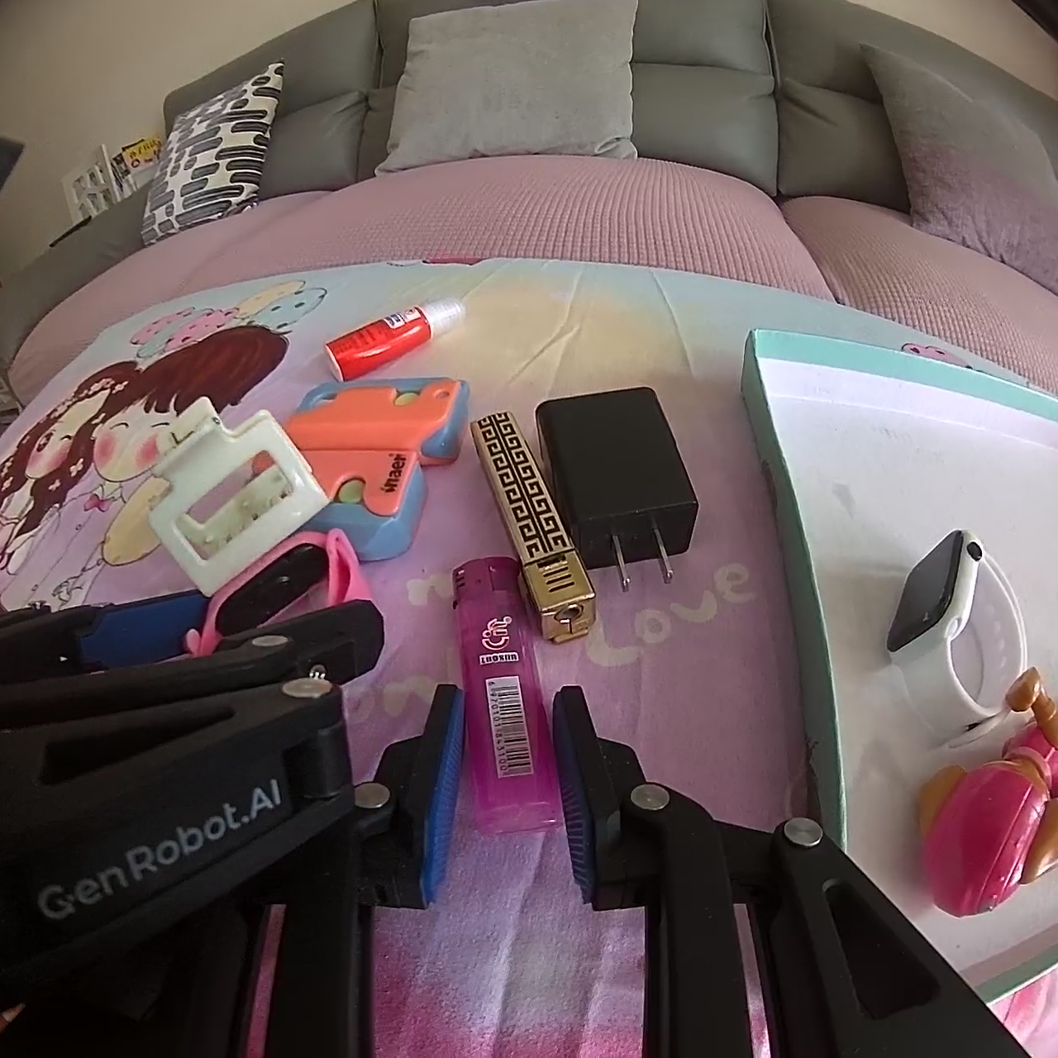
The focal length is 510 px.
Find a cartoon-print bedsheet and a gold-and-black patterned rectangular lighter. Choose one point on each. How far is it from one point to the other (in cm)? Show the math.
Cartoon-print bedsheet: pixel (688, 668), depth ~ 13.1 cm
Gold-and-black patterned rectangular lighter: pixel (559, 589), depth ~ 13.2 cm
Difference in the image plane ~ 4.2 cm
Depth difference = 13.2 - 13.1 = 0.1 cm
Straight-line distance = sqrt(difference in the image plane**2 + depth difference**2) = sqrt(4.2**2 + 0.1**2) = 4.2 cm
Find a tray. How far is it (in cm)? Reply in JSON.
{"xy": [886, 451], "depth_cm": 16.2}
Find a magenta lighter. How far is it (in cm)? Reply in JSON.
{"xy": [509, 746], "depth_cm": 10.9}
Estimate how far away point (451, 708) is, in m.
0.104
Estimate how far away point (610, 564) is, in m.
0.150
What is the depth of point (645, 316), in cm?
23.4
